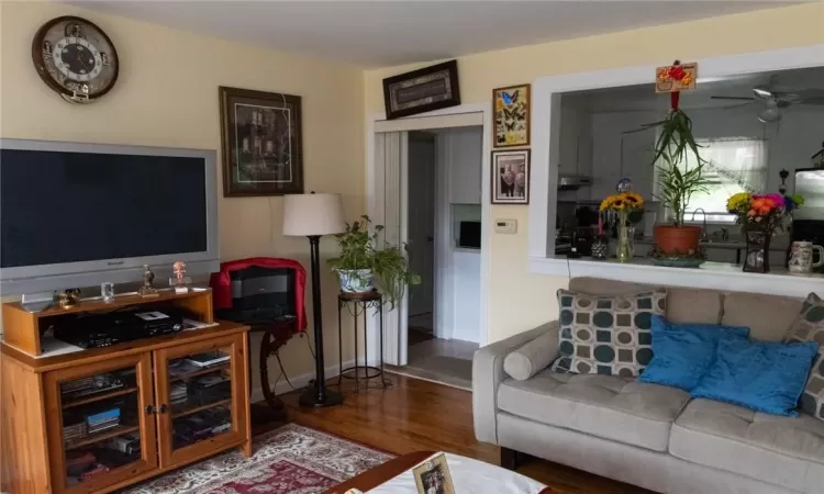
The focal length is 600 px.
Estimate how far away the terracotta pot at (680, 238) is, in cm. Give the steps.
Edges: (654, 239), (699, 241)
Real size ≈ 25.7 cm
Size in pixels = √((699 − 654)² + (241 − 239)²) = 45 px
Depth = focal length × real size ÷ size in pixels = 600 × 25.7 ÷ 45 = 342.7 cm
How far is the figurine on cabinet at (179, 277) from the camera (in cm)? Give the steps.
Edges: (179, 261), (179, 293)
Real size ≈ 16.6 cm
Size in pixels = 293 − 261 = 32 px
Depth = focal length × real size ÷ size in pixels = 600 × 16.6 ÷ 32 = 311.2 cm
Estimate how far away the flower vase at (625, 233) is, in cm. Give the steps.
Edges: (624, 211), (624, 262)
Real size ≈ 30.8 cm
Size in pixels = 262 − 211 = 51 px
Depth = focal length × real size ÷ size in pixels = 600 × 30.8 ÷ 51 = 362.4 cm
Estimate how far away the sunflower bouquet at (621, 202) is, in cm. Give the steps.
Edges: (601, 201), (644, 204)
Real size ≈ 24.9 cm
Size in pixels = √((644 − 601)² + (204 − 201)²) = 43 px
Depth = focal length × real size ÷ size in pixels = 600 × 24.9 ÷ 43 = 347.4 cm
